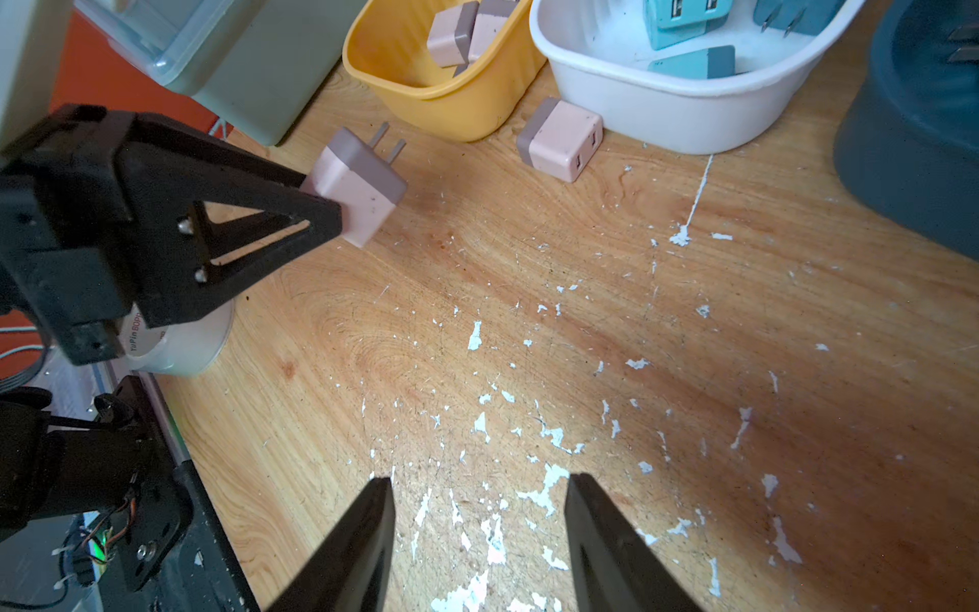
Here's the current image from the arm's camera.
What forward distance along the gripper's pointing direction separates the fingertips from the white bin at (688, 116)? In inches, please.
5.5 inches from the fingertips.
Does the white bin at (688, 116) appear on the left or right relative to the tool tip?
The answer is right.
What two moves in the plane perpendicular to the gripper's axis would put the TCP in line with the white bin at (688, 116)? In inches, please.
Move 4.3 inches to the right and 3.4 inches up.
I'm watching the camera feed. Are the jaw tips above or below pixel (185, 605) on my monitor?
The jaw tips appear above pixel (185, 605) in the photo.
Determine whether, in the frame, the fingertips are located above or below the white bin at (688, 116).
In the frame, the fingertips are below the white bin at (688, 116).
